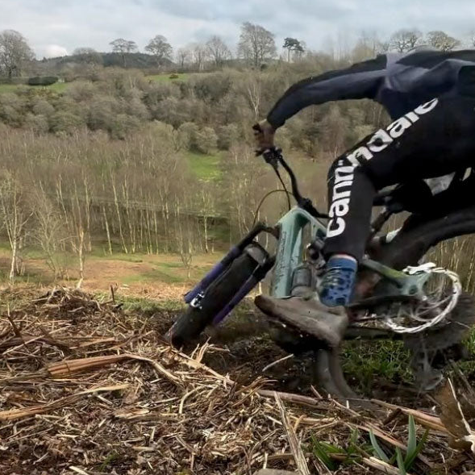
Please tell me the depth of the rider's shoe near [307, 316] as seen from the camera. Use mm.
About 2375 mm.
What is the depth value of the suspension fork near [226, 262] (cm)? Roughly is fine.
About 310 cm.
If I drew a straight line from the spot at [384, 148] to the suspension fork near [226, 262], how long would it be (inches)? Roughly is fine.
About 42 in.
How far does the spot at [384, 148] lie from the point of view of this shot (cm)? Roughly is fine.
About 217 cm.
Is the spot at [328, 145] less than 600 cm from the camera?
Yes.
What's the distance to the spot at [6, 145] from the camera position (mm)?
About 4011 mm.
